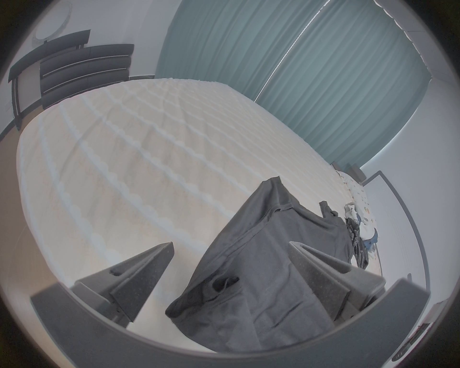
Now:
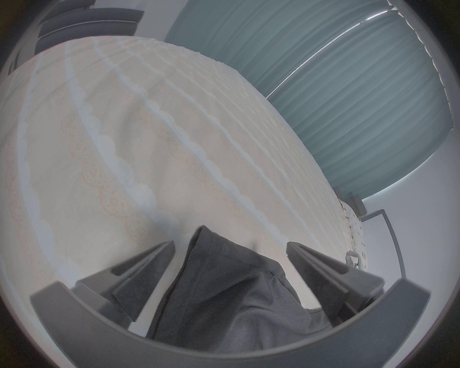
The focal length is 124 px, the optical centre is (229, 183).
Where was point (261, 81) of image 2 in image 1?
[248, 87]
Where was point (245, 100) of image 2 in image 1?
[241, 110]
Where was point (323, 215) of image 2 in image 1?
[309, 171]
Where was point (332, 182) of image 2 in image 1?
[329, 157]
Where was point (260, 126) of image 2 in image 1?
[253, 125]
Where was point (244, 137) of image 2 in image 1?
[246, 132]
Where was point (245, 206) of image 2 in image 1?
[253, 155]
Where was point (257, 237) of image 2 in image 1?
[260, 164]
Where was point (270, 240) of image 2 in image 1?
[267, 167]
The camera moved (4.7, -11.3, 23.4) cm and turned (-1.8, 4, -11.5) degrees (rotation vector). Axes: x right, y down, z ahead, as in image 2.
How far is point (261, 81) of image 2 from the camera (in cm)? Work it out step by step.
Match in image 1: (248, 87)
Lens distortion: too large to triangulate
Depth: about 97.4 cm
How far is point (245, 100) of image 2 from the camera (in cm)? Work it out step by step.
Match in image 1: (241, 110)
Lens distortion: too large to triangulate
Depth: about 38.5 cm
